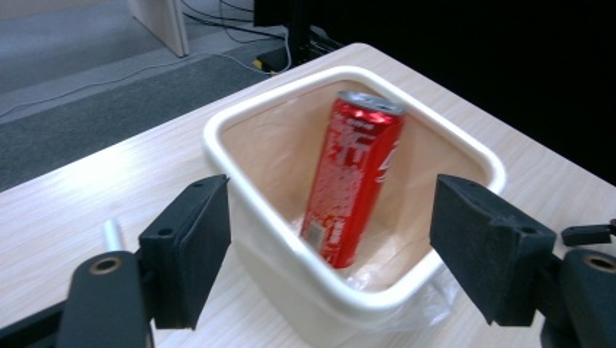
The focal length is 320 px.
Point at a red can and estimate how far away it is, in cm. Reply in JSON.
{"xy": [366, 119], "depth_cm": 22.0}
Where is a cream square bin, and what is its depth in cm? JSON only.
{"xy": [263, 134], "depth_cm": 24.9}
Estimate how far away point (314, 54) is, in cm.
163.6
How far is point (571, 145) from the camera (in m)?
0.92
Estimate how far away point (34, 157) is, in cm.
114.7
